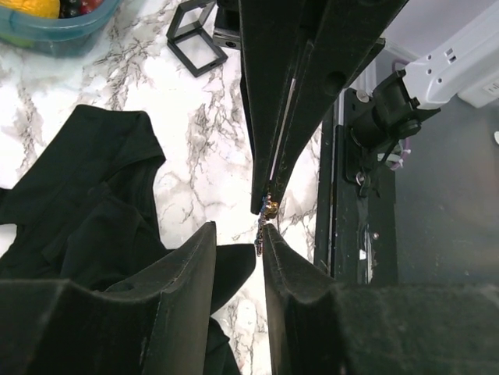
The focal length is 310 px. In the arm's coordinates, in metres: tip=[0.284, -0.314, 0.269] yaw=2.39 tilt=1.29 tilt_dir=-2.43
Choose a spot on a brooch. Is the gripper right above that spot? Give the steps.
Brooch: at (270, 208)
Spot straight below the gripper: (172, 281)
Gap right in the image ≈ 0.013 m
Gap up in the image ≈ 0.009 m
Image right, in the arm's axes = (cos(yaw), sin(yaw)) = (cos(2.39), sin(2.39)) = (-0.731, 0.683)
Image up, in the arm's axes = (-sin(yaw), cos(yaw)) = (-0.683, -0.731)
Move = gap right × image right + gap up × image up = 0.013 × (-0.731, 0.683) + 0.009 × (-0.683, -0.731) = (-0.016, 0.002) m
Target = tip + move = (0.284, -0.314) + (-0.016, 0.002) = (0.268, -0.312) m
Distance to move = √((-0.016)² + 0.002²) = 0.016 m
Lined up (within 0.02 m)? 0.016 < 0.02, so yes
